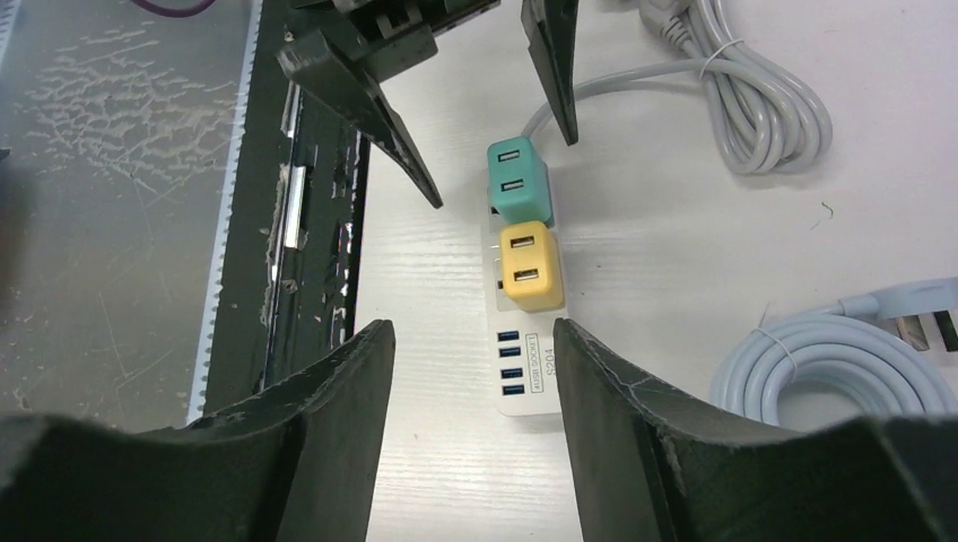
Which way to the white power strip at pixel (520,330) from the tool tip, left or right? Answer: Right.
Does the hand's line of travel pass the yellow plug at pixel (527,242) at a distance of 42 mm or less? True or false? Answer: False.
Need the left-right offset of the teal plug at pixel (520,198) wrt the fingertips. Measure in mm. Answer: Right 25 mm.
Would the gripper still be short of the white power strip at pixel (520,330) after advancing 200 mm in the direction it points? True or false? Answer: False.
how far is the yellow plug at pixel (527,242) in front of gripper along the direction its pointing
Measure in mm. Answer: 91 mm.
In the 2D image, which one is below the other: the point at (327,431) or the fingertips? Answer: The point at (327,431).
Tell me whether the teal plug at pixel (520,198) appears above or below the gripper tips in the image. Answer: Above.
